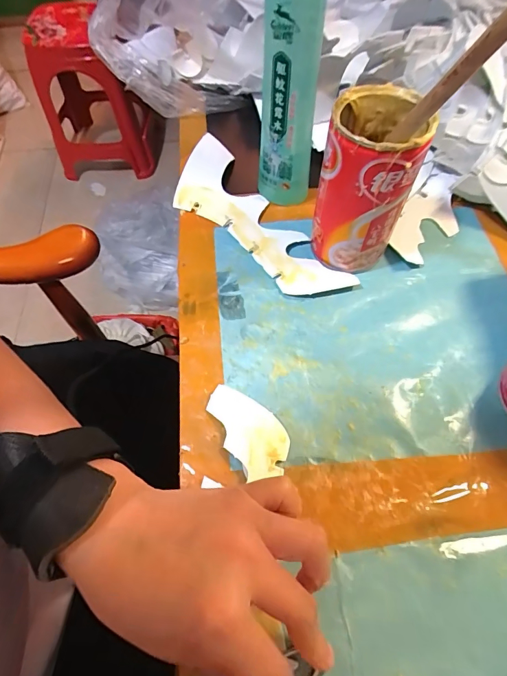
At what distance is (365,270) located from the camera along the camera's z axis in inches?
13.03

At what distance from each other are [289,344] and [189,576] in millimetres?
173

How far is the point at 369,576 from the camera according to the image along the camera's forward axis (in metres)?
0.23

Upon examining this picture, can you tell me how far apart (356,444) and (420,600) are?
9.2cm

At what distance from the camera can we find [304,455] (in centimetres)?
26.2

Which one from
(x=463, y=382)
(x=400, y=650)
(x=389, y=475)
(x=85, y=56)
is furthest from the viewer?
(x=85, y=56)

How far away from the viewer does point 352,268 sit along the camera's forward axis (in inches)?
12.74

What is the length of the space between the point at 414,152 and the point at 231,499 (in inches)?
8.75

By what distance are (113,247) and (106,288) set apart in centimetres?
16.5

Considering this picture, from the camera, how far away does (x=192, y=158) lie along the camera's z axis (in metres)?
0.39

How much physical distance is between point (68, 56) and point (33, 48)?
0.300ft

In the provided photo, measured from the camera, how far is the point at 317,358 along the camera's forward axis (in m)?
0.29

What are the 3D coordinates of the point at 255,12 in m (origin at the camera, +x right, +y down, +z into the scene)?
(0.003, -0.345, 0.414)

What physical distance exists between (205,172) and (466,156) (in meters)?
0.23

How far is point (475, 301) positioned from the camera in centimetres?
30.9

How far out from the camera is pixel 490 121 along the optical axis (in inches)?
11.94

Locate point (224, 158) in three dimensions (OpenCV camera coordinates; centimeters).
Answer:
(-2.9, -18.0, 39.2)

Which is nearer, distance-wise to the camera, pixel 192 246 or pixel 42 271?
pixel 192 246

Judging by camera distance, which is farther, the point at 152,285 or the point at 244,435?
the point at 152,285

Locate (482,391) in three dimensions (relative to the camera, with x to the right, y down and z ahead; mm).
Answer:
(163, 38, 278)

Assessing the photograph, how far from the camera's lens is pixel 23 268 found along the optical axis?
0.46 meters

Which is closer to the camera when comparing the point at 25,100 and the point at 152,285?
the point at 152,285

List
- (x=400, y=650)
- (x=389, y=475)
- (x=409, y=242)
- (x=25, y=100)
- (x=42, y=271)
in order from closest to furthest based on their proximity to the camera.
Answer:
1. (x=400, y=650)
2. (x=389, y=475)
3. (x=409, y=242)
4. (x=42, y=271)
5. (x=25, y=100)
